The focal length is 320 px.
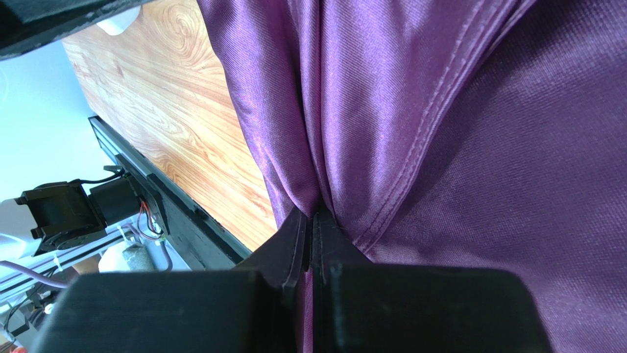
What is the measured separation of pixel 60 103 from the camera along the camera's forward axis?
26.13 inches

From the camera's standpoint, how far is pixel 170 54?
0.224 m

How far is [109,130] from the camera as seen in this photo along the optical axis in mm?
604

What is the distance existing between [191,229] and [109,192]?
0.180 m

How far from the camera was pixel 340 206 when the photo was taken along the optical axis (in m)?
0.127

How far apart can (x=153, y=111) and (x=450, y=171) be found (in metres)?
0.297

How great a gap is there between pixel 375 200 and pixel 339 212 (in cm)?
1.6

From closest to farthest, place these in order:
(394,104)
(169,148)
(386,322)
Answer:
(386,322), (394,104), (169,148)

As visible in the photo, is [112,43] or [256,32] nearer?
[256,32]

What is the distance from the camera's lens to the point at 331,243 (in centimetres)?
9.5

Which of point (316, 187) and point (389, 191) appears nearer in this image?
point (389, 191)

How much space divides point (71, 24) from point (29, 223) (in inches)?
15.53

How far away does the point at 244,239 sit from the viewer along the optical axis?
26.1 cm

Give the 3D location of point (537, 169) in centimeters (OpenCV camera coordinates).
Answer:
(5.8, -0.1, 8.0)

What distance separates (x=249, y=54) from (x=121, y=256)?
0.874 meters

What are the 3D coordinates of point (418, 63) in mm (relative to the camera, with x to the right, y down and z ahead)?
(31, -32, 90)

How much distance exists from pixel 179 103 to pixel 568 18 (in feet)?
0.797

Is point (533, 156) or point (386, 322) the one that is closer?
point (386, 322)

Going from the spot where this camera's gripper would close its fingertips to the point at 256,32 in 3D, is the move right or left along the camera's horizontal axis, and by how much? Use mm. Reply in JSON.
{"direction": "left", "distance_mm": 20}

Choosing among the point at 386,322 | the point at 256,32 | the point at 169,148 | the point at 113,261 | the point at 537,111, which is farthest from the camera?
the point at 113,261

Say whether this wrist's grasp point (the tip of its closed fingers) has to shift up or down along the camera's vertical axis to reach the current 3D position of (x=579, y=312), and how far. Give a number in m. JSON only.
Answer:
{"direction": "down", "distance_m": 0.020}

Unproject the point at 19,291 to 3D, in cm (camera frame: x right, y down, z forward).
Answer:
(-65.6, 26.2, 70.8)

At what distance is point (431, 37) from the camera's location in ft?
0.277

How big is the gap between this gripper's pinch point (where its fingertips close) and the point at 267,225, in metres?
0.072

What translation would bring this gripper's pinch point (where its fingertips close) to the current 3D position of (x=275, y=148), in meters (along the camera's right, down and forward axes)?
(-0.013, -0.028, -0.019)

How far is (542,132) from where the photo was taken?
0.249 ft

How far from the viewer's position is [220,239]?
1.084ft
